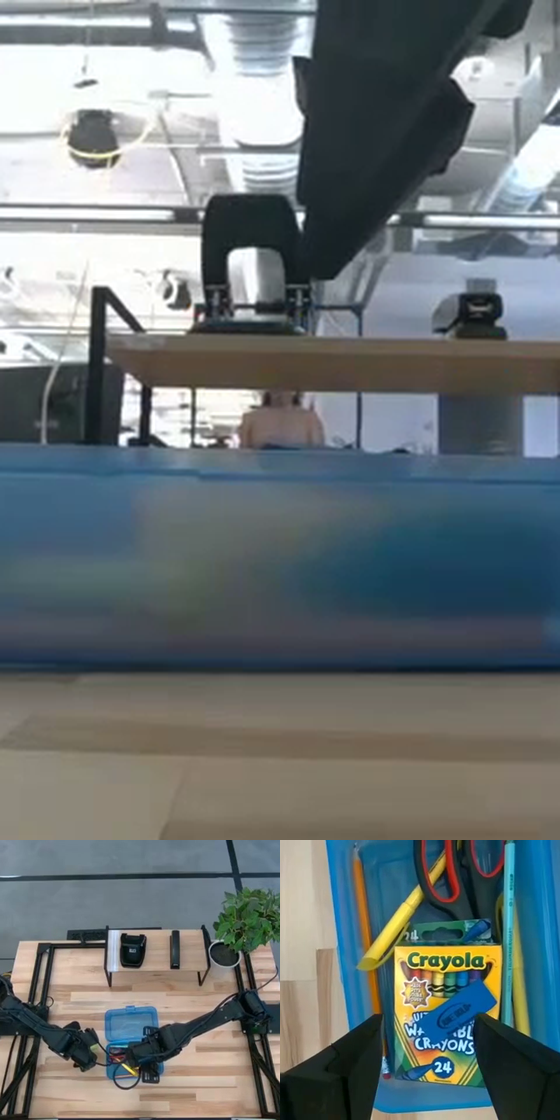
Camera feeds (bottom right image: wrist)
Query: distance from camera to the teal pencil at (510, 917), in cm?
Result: Maybe 19cm.
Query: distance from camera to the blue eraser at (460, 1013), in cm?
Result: Maybe 17cm.
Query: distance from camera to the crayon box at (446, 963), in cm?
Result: Maybe 17cm.
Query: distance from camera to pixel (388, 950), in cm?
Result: Maybe 20cm.
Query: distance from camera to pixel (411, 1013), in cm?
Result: Maybe 18cm.
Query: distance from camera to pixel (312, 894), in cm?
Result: Maybe 21cm.
